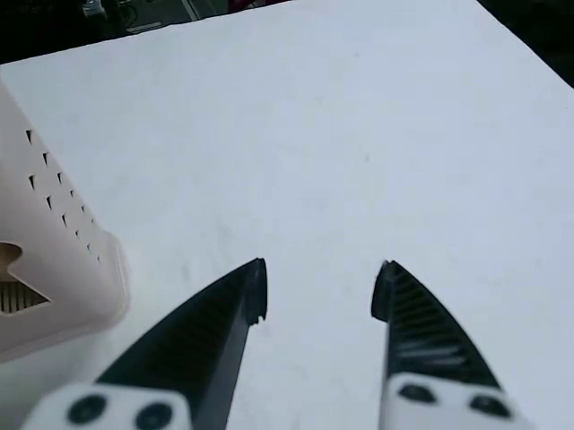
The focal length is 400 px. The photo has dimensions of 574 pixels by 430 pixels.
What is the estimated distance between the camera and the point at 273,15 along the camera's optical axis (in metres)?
0.431

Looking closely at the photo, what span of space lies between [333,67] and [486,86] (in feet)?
0.494

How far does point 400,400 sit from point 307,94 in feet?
1.101

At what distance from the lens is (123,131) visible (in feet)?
1.131

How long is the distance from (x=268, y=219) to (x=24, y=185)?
0.175m

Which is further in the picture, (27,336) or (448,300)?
(448,300)

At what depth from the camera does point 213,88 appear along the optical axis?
1.228ft

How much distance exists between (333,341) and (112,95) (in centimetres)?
28.5

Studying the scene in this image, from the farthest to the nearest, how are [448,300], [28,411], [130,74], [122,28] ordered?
[122,28]
[130,74]
[448,300]
[28,411]

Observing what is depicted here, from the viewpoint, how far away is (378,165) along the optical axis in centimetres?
34.2

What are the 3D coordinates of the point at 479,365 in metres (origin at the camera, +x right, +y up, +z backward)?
(0.039, -0.032, -0.087)

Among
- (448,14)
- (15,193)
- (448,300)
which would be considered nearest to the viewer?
(15,193)

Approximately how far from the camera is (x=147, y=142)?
1.116ft

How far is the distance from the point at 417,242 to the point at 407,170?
67 millimetres

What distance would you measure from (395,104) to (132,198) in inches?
9.69

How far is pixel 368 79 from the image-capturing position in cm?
39.2

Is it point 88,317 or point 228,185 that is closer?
point 88,317

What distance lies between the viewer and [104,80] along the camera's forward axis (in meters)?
0.372

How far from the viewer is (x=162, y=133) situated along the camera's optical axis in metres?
0.345

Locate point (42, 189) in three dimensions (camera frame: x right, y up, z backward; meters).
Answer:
(-0.110, 0.011, -0.176)

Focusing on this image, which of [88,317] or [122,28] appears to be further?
[122,28]

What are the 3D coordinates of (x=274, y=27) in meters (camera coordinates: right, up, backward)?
(-0.021, 0.196, -0.422)

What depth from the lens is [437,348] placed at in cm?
9.2
